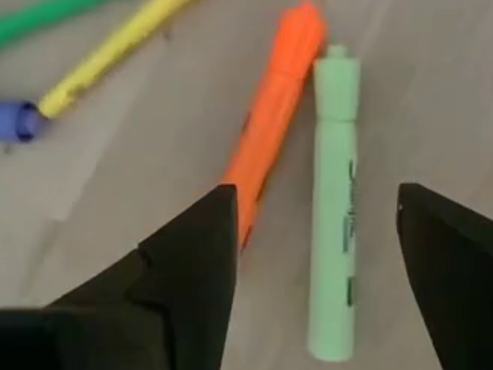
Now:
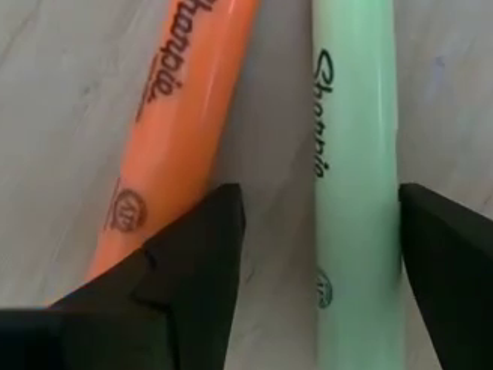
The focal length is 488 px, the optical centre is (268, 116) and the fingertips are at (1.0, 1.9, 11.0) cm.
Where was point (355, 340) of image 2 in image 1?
[328, 324]
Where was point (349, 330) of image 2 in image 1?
[324, 316]
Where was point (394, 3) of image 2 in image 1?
[358, 151]
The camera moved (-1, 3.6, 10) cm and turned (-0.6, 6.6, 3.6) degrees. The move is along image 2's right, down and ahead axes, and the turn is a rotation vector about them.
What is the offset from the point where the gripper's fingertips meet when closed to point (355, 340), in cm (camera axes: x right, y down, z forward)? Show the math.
Same point in image 1: (328, 324)
Lens distortion: small
Without the rotation = (328, 324) rotated by (0.6, -6.6, -3.6) degrees = (284, 314)
Disparity in x = 284 - 355 = -71 px
Pixels from centre = 284 - 268 = 16 px
Depth = (focal length · move right - pixels from centre · move ahead) / disparity = (488 · (-1) - 16 · 10) / (-71) = (-488 - 160) / (-71) = -648 / (-71) = 9.1 cm
Right of the camera = (x - centre x) · depth / focal length = (355 - 268) · 9.1 / 488 = 1.6 cm
Down from the camera = (y - centre y) · depth / focal length = (340 - 116) · 9.1 / 488 = 4.2 cm
From the fingertips = (right, down, depth) - fingertips = (1.6, 4.2, 9.1) - (1.0, 1.9, 11.0) = (0.6, 2.3, -1.9) cm
Between the fingers? maybe
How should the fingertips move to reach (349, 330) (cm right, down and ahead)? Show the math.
Same point in image 1: (324, 316)
Lens distortion: small
Without the rotation = (324, 316) rotated by (0.6, -6.6, -3.6) degrees = (280, 306)
Disparity in x = 280 - 349 = -69 px
Pixels from centre = 280 - 268 = 12 px
Depth = (focal length · move right - pixels from centre · move ahead) / disparity = (488 · (-1) - 12 · 10) / (-69) = (-488 - 120) / (-69) = -608 / (-69) = 8.8 cm
Right of the camera = (x - centre x) · depth / focal length = (349 - 268) · 8.8 / 488 = 1.5 cm
Down from the camera = (y - centre y) · depth / focal length = (330 - 116) · 8.8 / 488 = 3.9 cm
From the fingertips = (right, down, depth) - fingertips = (1.5, 3.9, 8.8) - (1.0, 1.9, 11.0) = (0.5, 2.0, -2.2) cm
Between the fingers? maybe
